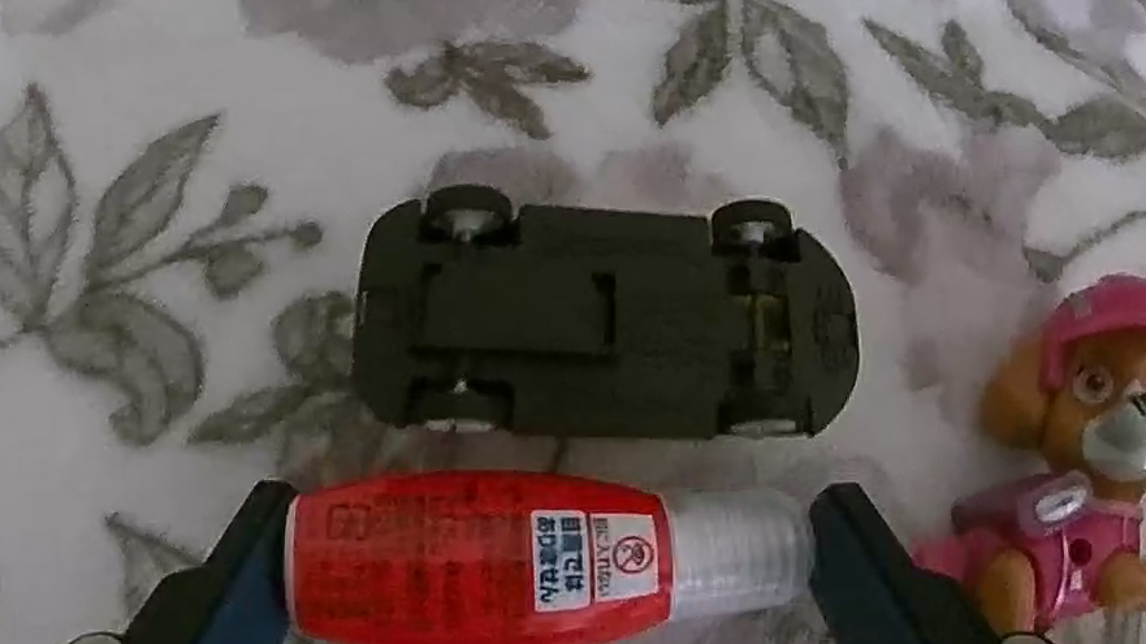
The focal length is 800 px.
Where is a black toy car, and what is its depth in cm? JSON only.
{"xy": [537, 322], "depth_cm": 11.0}
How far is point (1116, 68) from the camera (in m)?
0.169
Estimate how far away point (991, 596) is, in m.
0.108
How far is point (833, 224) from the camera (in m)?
0.147
